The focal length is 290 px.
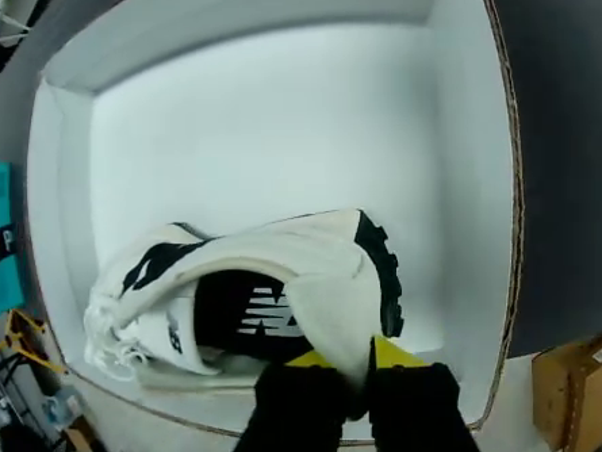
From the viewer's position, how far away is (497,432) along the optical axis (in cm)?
95.0

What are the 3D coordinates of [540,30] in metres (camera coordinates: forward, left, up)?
(0.155, -0.222, 0.204)

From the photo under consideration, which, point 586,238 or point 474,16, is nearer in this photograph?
point 474,16

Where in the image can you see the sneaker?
(267, 286)

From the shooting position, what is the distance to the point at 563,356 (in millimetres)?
713

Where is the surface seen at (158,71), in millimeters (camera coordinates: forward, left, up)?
(236, 153, 156)

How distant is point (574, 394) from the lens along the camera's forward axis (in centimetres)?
56.4

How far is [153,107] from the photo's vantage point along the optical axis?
239mm

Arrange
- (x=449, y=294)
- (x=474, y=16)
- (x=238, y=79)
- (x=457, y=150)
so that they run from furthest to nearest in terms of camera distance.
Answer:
(x=238, y=79) → (x=449, y=294) → (x=457, y=150) → (x=474, y=16)

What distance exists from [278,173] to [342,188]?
0.051 m

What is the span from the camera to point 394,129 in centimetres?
19.6

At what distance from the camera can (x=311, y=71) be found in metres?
0.204

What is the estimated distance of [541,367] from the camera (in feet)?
2.730

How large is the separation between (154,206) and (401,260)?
0.225m

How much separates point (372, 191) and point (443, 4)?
0.514 ft

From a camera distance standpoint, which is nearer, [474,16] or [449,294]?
[474,16]

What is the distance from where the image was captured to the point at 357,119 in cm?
20.0

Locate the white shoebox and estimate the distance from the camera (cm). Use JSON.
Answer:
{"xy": [267, 108], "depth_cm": 21.4}

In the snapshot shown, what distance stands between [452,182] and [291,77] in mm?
149
